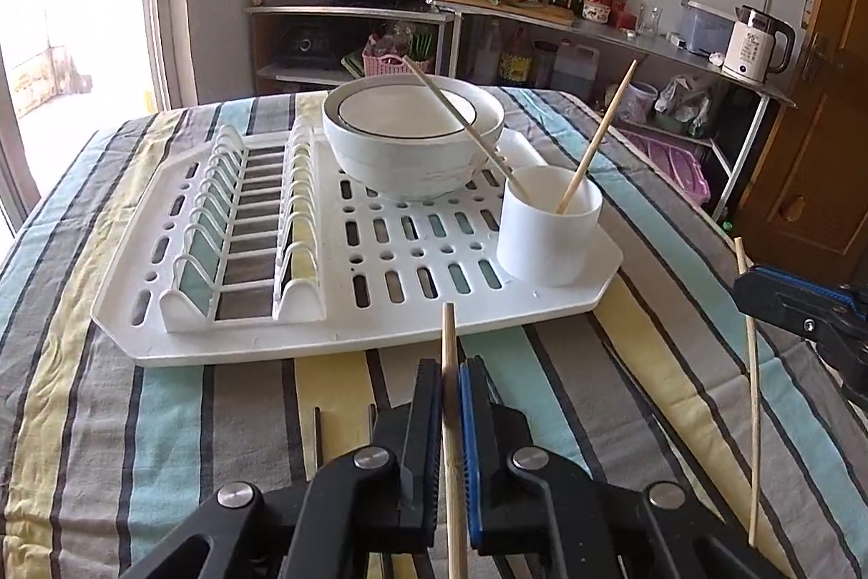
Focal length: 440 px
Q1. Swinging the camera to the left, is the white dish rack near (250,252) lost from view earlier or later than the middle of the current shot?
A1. Later

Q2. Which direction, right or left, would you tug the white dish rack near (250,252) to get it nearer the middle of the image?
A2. Right

